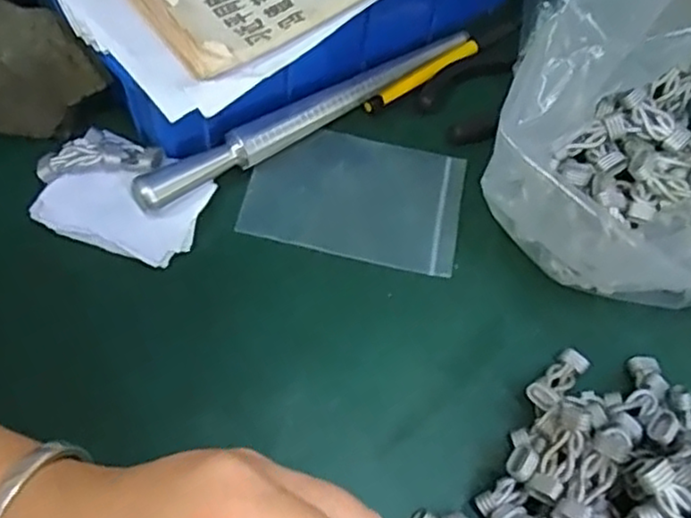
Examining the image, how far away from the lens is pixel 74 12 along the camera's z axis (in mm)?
315

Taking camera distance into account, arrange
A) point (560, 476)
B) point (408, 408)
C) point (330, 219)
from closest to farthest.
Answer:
point (560, 476), point (408, 408), point (330, 219)

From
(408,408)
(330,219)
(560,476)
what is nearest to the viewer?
(560,476)

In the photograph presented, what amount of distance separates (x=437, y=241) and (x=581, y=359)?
0.324 feet

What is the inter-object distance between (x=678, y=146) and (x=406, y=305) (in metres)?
0.167

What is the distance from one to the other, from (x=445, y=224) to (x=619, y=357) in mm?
119

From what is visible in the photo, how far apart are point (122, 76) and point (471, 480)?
0.256 metres

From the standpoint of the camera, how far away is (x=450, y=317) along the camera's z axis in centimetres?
36.9

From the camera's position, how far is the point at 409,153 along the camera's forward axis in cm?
40.8

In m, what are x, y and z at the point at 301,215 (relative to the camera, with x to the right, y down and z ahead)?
(-0.025, -0.025, 0.387)

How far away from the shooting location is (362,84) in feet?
1.337

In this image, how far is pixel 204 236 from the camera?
369 millimetres

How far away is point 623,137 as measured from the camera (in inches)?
14.51

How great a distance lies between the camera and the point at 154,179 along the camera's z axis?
35.3 cm

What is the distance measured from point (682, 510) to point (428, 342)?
14.1 centimetres

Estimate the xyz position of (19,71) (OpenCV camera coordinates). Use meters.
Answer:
(-0.166, -0.096, 0.344)

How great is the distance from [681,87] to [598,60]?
0.105 metres

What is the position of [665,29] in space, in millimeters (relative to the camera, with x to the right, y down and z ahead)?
(138, -99, 290)

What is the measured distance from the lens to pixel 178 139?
372 mm

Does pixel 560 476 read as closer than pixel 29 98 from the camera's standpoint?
Yes

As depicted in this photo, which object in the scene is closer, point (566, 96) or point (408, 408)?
point (566, 96)

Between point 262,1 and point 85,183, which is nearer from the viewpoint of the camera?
point 262,1

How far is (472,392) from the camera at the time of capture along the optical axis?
352mm
